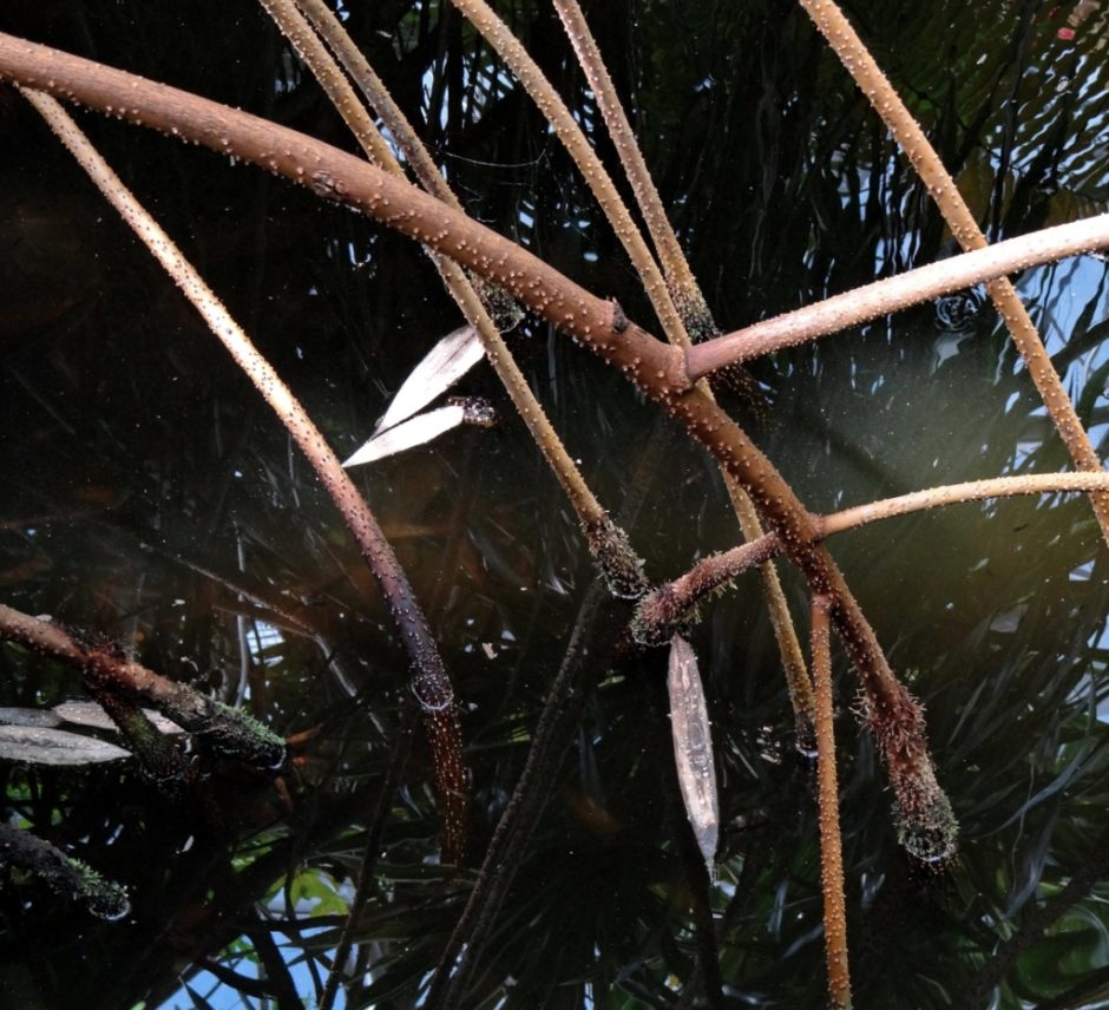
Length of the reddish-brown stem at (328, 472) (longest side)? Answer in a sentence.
Along its longest axis, the reddish-brown stem at (328, 472) measures 39.0 centimetres.
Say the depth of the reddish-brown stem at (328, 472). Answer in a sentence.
The z-distance from the camera to the reddish-brown stem at (328, 472) is 81.4 centimetres.
